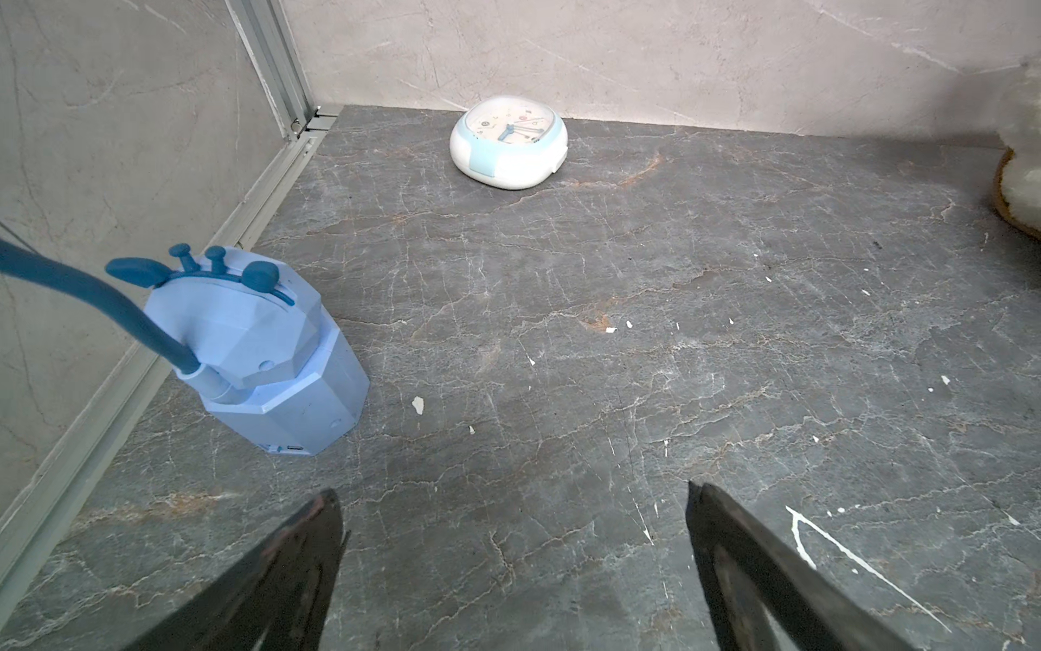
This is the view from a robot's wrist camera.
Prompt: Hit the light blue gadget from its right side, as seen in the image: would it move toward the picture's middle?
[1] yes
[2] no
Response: 2

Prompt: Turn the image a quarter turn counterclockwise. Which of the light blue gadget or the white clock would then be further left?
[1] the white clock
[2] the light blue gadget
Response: 1

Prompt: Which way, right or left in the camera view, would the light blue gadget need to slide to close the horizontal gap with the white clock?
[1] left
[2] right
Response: 2

